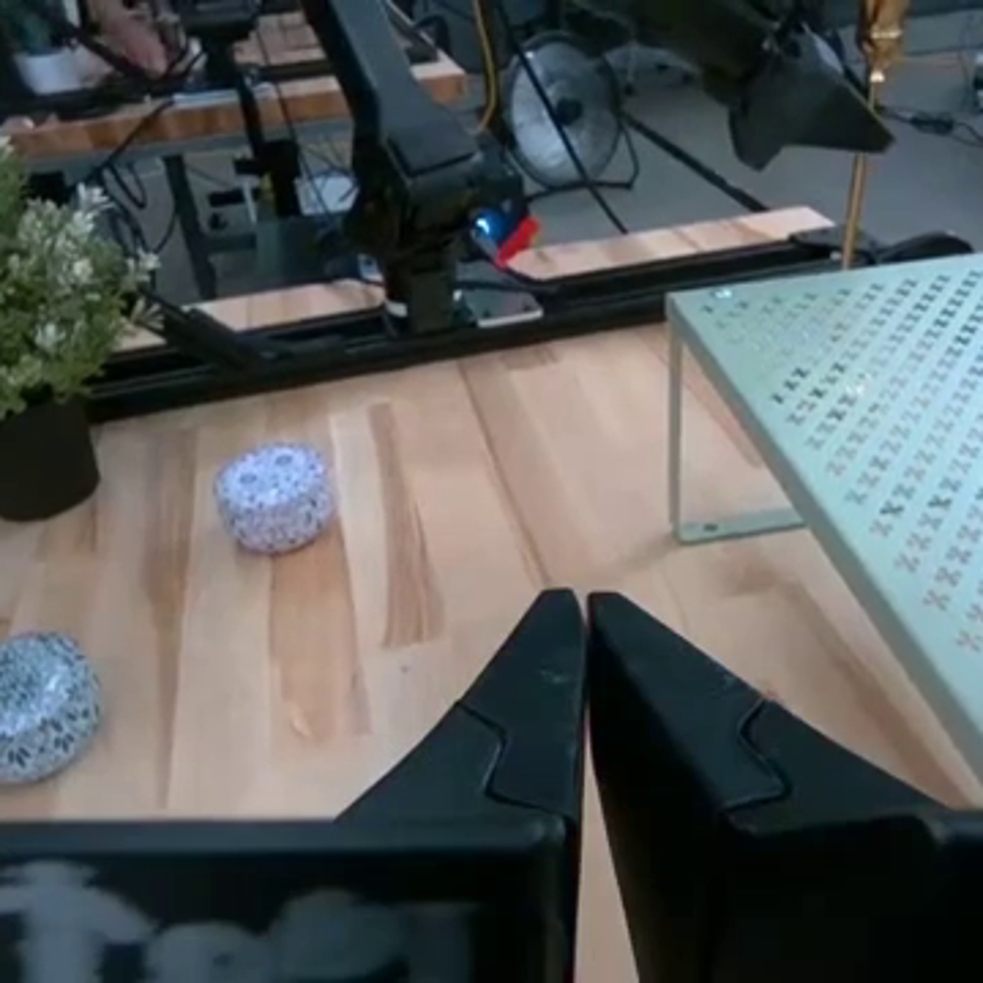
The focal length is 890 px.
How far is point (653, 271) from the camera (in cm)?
72.7
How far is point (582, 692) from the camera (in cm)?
8.0
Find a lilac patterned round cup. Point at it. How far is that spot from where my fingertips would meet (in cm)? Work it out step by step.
Where the fingertips would meet: pixel (601, 637), depth ~ 10.9 cm
Lilac patterned round cup: pixel (274, 487), depth ~ 47.9 cm
Ahead = object depth - fingertip depth = 47.9 - 10.9 = 37.0 cm
Right of the fingertips ~ -14.0 cm
Down from the fingertips ~ -1.8 cm
Total distance = sqrt(ahead**2 + right**2 + down**2) = sqrt(37.0**2 + (-14.0)**2 + (-1.8)**2) = 39.6 cm
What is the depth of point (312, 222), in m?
2.441
